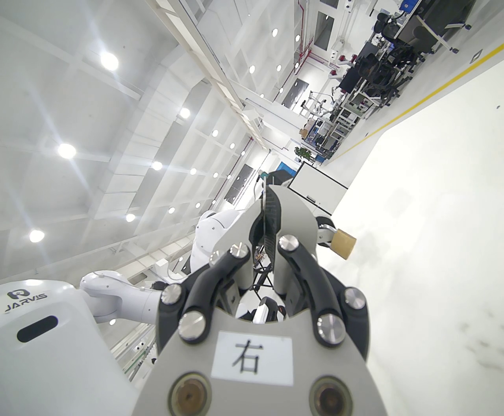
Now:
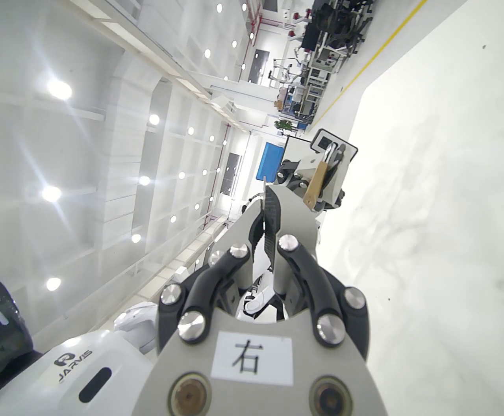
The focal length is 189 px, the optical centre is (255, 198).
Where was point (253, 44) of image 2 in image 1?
[296, 73]
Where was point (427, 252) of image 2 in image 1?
[396, 290]
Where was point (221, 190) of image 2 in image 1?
[226, 196]
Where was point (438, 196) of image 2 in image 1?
[419, 238]
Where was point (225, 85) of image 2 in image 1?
[260, 101]
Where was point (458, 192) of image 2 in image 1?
[439, 237]
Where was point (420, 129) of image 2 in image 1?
[420, 175]
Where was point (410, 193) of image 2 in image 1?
[396, 232]
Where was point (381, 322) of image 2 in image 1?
hidden
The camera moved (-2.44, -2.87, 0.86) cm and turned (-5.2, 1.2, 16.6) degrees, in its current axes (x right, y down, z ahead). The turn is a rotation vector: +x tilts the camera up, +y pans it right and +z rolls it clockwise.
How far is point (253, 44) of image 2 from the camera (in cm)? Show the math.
Match in image 1: (296, 73)
Lens distortion: too large to triangulate
Estimated depth ~ 670.2 cm
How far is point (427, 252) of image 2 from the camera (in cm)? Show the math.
Match in image 1: (396, 290)
Lens distortion: too large to triangulate
Estimated depth ~ 23.1 cm
